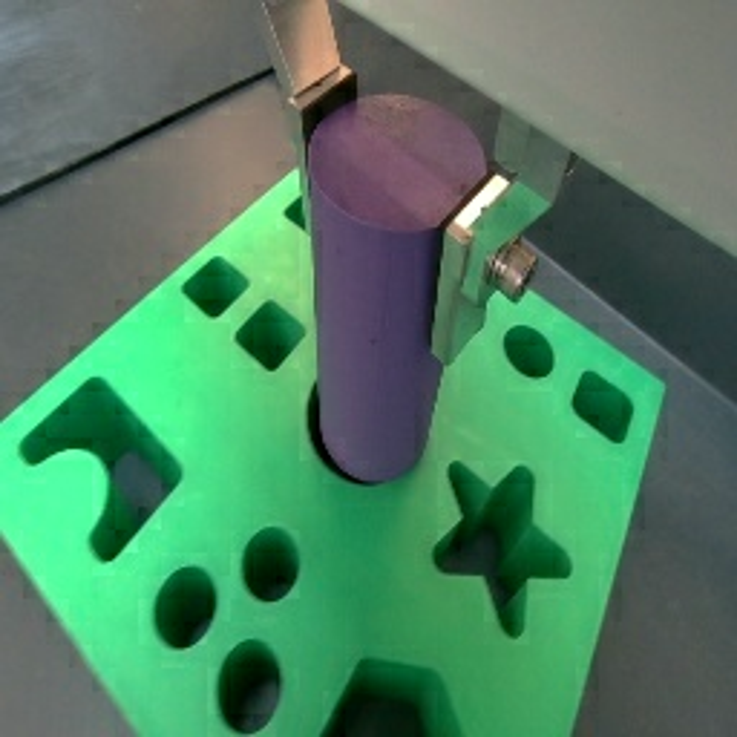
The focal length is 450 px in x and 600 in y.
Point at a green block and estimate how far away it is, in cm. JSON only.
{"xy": [154, 580], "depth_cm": 16.3}
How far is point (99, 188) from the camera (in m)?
0.340
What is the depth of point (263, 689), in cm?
18.9
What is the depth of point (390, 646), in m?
0.159
